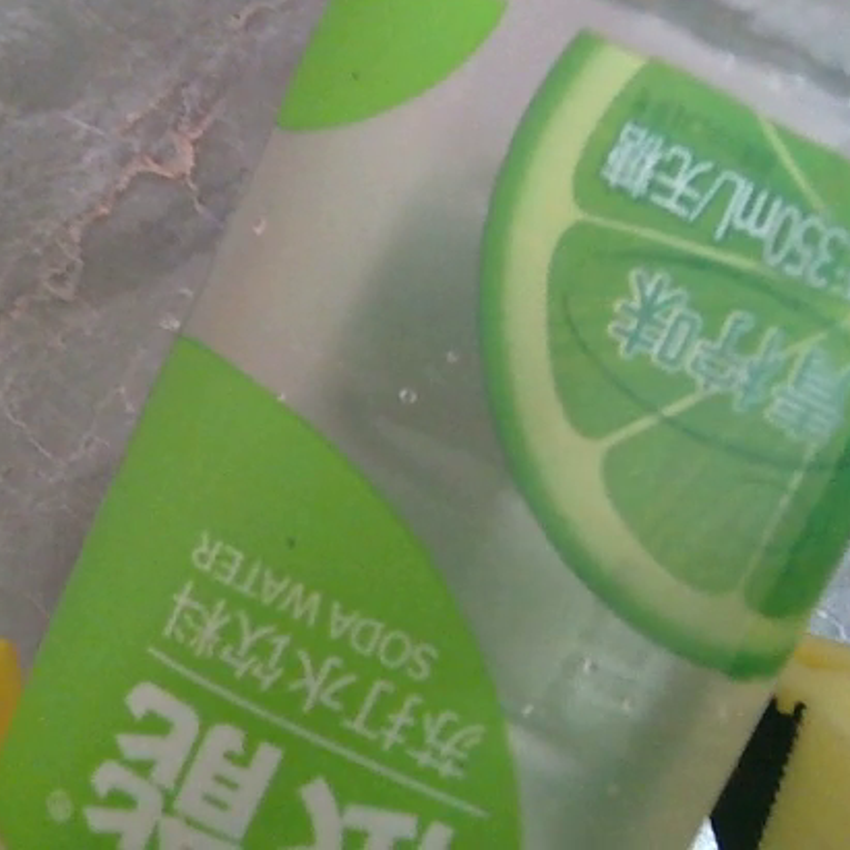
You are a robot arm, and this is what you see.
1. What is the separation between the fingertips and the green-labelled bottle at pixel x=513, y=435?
49mm
